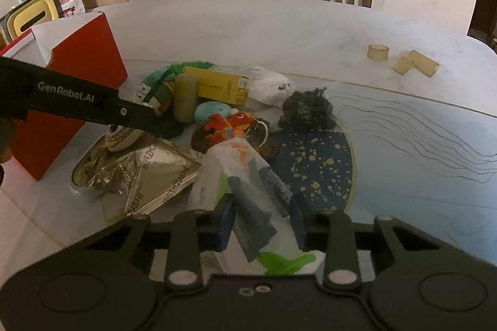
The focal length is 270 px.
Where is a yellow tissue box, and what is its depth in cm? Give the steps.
Location: (215, 86)
Edge pixels: (212, 99), (217, 72)
Span in pixels = √((217 − 212)² + (99 − 72)²) = 27 px
Actual span ≈ 2.9 cm
Depth = focal length × actual span ÷ span in pixels = 270 × 2.9 ÷ 27 = 29.0 cm
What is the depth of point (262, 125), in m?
0.248
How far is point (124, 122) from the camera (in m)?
0.153
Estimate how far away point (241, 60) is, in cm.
36.0
